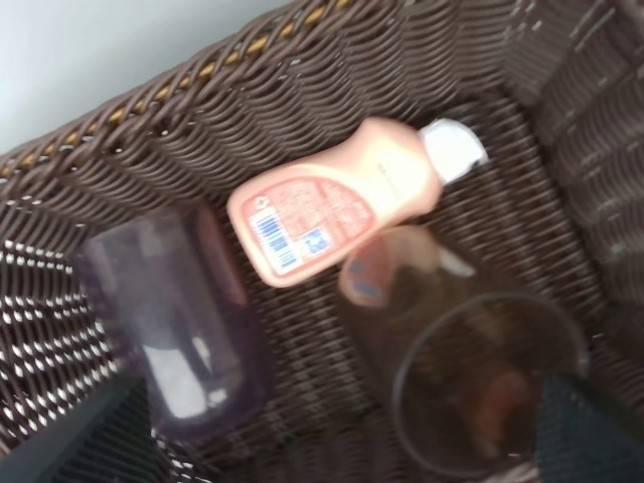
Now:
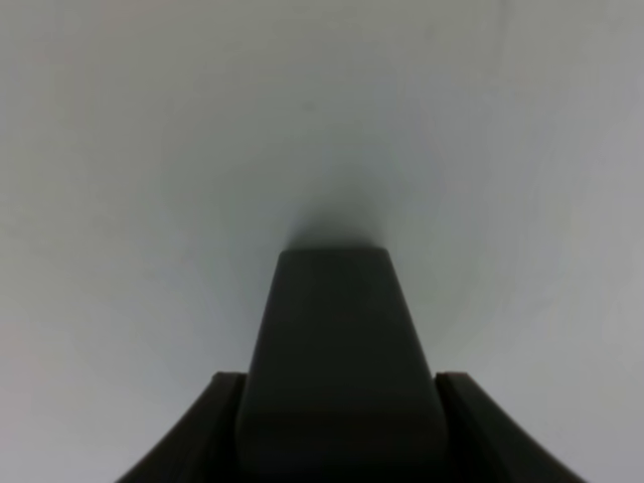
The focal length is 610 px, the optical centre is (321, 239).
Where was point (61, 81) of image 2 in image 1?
out of view
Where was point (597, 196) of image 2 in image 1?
out of view
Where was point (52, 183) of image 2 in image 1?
out of view
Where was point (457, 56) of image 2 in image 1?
out of view
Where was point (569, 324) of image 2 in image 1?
out of view
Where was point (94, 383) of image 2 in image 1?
out of view
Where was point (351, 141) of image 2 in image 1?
out of view
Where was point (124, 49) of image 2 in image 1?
out of view
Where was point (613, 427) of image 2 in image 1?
out of view
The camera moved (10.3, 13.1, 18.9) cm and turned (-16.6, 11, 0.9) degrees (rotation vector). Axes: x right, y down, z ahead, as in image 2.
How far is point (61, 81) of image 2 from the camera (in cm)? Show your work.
In image 1: out of view, so can't triangulate
Estimated depth ≈ 16.5 cm
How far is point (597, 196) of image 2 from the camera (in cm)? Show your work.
In image 1: out of view, so can't triangulate
Estimated depth ≈ 17.9 cm
